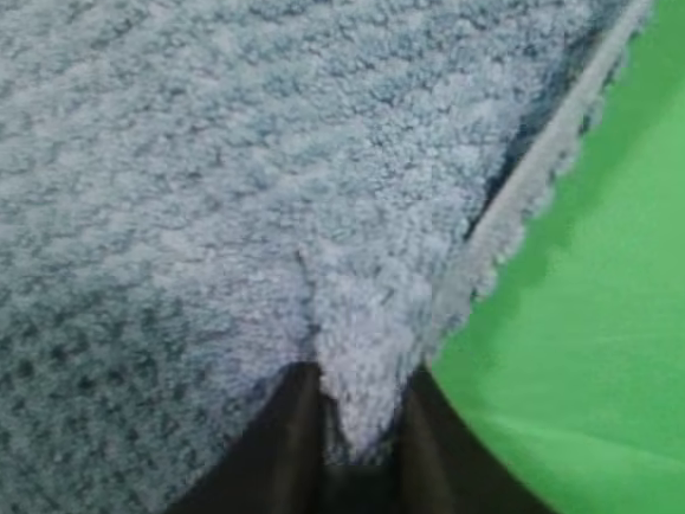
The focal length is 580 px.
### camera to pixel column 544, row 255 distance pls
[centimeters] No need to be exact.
around 11 cm

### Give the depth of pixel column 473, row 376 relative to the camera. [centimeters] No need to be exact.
around 11 cm

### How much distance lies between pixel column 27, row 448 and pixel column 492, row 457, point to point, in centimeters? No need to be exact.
around 9 cm

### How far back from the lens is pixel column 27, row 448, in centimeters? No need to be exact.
around 12 cm

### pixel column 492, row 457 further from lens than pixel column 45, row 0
nope

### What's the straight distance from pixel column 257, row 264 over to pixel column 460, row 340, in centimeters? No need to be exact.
around 4 cm

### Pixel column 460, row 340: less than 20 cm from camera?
yep

